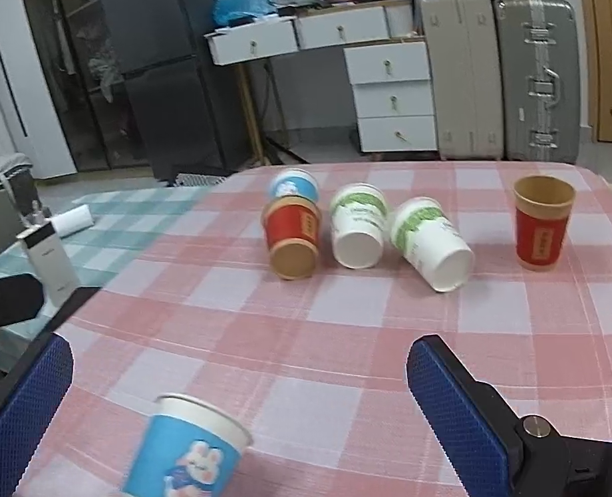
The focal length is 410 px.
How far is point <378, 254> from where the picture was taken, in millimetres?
Roughly 451 millimetres.

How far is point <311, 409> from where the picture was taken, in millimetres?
Roughly 311 millimetres.

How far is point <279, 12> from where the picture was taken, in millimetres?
Roughly 1602 millimetres.

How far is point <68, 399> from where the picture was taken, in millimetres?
Roughly 340 millimetres.

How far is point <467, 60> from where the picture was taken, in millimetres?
Roughly 1443 millimetres.

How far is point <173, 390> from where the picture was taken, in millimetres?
Roughly 344 millimetres.

